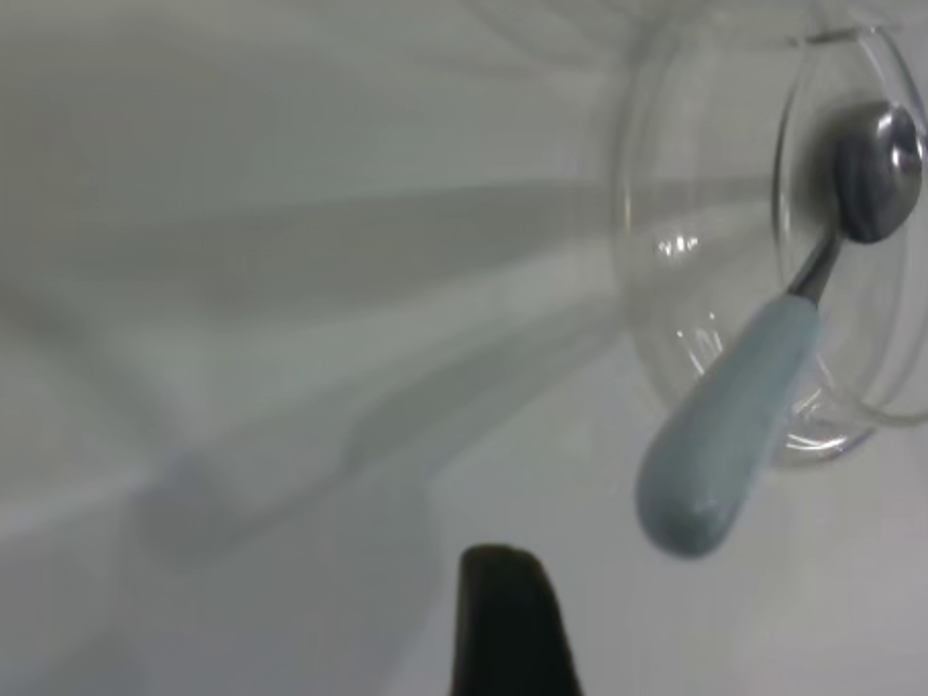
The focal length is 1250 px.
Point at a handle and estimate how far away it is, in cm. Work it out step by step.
Pixel: (712, 448)
Edge pixels: (688, 398), (774, 445)
Span in pixels = sqrt((774 - 688)^2 + (445 - 398)^2) = 98 px
True span: about 1.2 cm
Depth = focal length * true span / span in pixels = 1250 * 1.2 / 98 = 15.3 cm
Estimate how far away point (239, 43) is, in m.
0.170
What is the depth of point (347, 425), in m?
0.181
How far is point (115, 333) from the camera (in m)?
0.159
